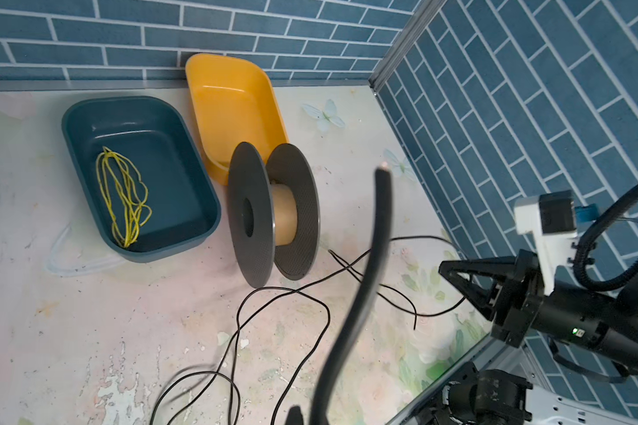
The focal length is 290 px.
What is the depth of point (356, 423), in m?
0.507
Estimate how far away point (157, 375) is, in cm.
41.2
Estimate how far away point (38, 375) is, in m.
0.362
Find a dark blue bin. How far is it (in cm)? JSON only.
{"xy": [136, 125], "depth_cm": 50.2}
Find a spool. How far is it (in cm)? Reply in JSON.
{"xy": [287, 190], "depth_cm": 43.6}
